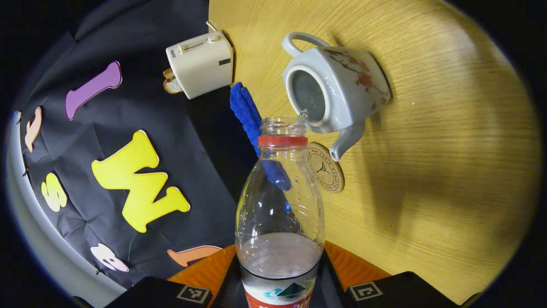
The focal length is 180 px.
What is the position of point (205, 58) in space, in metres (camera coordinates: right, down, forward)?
(-0.156, -0.250, 0.335)

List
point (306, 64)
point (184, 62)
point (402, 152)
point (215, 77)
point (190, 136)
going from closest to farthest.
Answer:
point (306, 64)
point (402, 152)
point (184, 62)
point (215, 77)
point (190, 136)

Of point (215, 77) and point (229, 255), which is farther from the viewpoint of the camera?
point (215, 77)

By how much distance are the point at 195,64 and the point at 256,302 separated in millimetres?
462

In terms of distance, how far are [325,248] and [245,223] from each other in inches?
2.57

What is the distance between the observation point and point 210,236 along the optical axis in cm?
57.0

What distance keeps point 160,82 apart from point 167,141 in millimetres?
237

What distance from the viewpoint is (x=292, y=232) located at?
3.41 inches

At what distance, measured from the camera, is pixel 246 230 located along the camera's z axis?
0.093m

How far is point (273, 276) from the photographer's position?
80mm

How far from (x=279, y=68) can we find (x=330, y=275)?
11.68 inches

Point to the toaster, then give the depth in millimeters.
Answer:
(199, 63), 340 millimeters

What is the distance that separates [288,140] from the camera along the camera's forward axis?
9.7 cm

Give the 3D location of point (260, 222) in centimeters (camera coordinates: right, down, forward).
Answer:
(-0.7, 4.1, 8.9)

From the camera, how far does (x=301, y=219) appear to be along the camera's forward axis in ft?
0.291

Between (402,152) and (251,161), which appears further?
(251,161)

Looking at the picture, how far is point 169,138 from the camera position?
0.513 m

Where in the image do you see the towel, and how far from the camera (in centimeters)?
(246, 110), 45.4 centimeters

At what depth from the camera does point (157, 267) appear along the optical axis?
52.9cm
